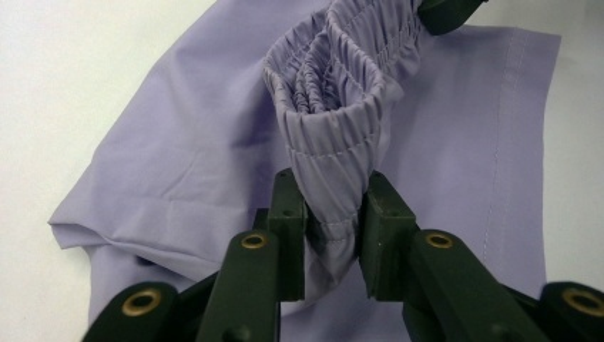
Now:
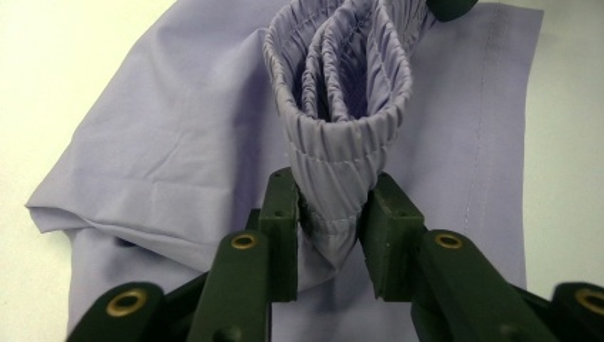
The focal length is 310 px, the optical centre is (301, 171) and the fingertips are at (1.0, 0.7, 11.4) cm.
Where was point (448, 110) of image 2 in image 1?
[463, 134]
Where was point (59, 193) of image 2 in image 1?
[79, 210]
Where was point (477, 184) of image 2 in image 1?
[496, 209]
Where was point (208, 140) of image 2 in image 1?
[222, 159]
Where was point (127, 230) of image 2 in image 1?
[142, 247]
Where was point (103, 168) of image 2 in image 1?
[121, 186]
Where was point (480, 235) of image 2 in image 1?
[500, 262]
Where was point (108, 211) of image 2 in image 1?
[126, 229]
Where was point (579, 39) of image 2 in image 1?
[598, 63]
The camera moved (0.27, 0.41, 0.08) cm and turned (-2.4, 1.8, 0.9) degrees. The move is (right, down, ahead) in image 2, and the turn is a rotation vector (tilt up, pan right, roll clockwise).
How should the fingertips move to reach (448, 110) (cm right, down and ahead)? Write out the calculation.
Same point in image 1: (463, 134)
Lens distortion: small
Without the rotation = (463, 134) rotated by (2.4, -1.8, -0.9) degrees = (451, 119)
Shift in y = 119 - 110 = 9 px, too small to triangulate
Estimated depth ≈ 15.6 cm
Right of the camera = (x - centre x) × depth / focal length = (448 - 301) × 15.6 / 310 = 7.4 cm
Down from the camera = (y - centre y) × depth / focal length = (110 - 171) × 15.6 / 310 = -3.1 cm
From the fingertips = (right, down, depth) - fingertips = (7.4, -3.1, 15.6) - (1.0, 0.7, 11.4) = (6.4, -3.8, 4.2) cm
Would the fingertips close on that exact spot? no
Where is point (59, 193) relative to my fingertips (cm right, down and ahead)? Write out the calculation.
Same point in image 1: (79, 210)
Lens distortion: small
Without the rotation = (79, 210) rotated by (2.4, -1.8, -0.9) degrees = (66, 201)
Shift in y = 201 - 193 = 8 px, too small to triangulate
Estimated depth ≈ 13.4 cm
Right of the camera = (x - centre x) × depth / focal length = (59 - 301) × 13.4 / 310 = -10.5 cm
Down from the camera = (y - centre y) × depth / focal length = (193 - 171) × 13.4 / 310 = 1.0 cm
From the fingertips = (right, down, depth) - fingertips = (-10.5, 1.0, 13.4) - (1.0, 0.7, 11.4) = (-11.5, 0.3, 2.0) cm
Would the fingertips close on that exact spot? no
